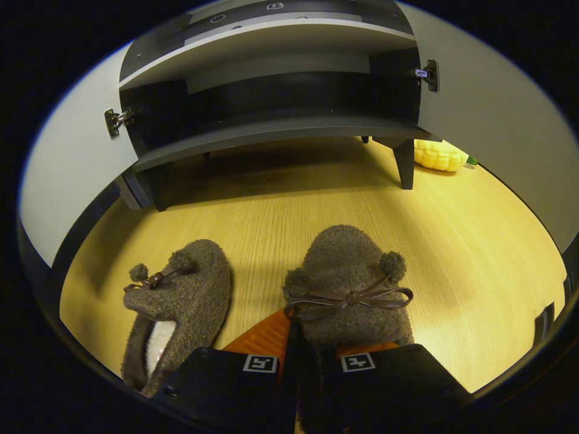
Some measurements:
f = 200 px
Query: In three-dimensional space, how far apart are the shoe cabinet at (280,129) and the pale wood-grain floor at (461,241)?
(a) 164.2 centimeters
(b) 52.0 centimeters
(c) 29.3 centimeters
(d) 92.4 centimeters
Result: c
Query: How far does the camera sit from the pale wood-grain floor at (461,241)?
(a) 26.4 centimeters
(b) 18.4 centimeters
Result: b
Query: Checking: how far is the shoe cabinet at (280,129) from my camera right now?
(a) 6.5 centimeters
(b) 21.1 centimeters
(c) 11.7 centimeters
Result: b
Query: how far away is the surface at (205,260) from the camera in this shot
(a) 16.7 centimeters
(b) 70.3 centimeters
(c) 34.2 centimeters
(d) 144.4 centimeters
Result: a
